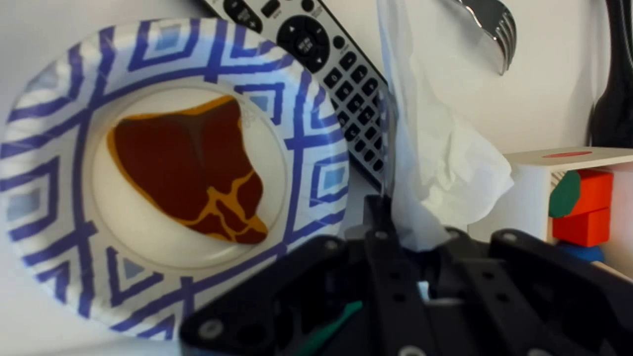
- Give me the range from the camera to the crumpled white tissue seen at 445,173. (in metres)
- 0.153 metres or so.
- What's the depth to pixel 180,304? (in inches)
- Around 7.3 inches.
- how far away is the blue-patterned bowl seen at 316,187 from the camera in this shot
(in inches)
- The camera is 8.2 inches from the blue-patterned bowl seen at 316,187.
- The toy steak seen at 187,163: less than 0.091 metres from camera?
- nope
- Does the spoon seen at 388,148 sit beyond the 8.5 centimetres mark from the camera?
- yep
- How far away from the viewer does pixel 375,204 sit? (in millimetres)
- Estimated at 154 millimetres.
